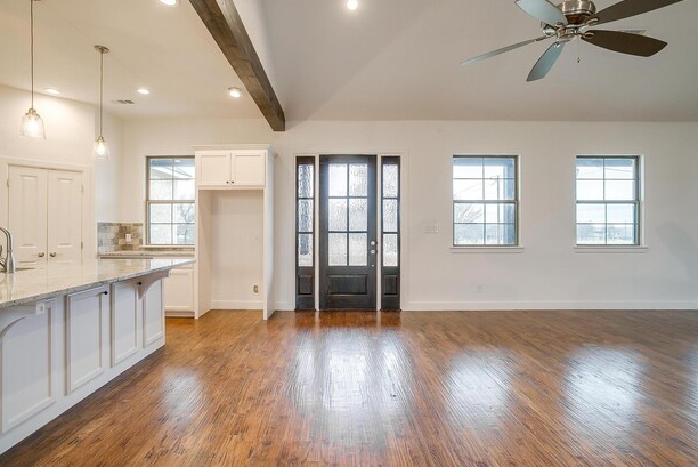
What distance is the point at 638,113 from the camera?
4694 millimetres

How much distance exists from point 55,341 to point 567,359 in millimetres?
4114

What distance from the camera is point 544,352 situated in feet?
10.4

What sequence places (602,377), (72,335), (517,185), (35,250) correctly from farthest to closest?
(517,185) → (35,250) → (602,377) → (72,335)

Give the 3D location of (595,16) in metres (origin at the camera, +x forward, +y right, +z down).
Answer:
(2.01, 1.56, -1.37)

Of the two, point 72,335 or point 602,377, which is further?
point 602,377

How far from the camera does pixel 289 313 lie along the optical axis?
464 centimetres

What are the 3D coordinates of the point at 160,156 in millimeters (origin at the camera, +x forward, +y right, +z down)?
(4886, -2893, -1171)

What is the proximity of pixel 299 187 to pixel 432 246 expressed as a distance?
7.19 feet

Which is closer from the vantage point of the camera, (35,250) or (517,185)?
(35,250)

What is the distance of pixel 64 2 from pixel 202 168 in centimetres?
206

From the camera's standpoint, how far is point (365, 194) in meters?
4.79

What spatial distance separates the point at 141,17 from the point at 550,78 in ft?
15.0

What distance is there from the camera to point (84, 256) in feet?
14.3

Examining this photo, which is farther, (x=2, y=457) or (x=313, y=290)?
(x=313, y=290)

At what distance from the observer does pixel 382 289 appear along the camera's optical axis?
188 inches

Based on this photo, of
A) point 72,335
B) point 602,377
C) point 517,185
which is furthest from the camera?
point 517,185

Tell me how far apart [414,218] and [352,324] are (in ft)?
5.94

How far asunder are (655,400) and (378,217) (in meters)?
3.37

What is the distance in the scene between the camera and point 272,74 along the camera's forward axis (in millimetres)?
3874

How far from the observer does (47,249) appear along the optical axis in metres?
4.04

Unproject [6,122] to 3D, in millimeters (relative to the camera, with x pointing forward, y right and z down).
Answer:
(3781, -4057, -1310)

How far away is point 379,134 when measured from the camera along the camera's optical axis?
478 centimetres
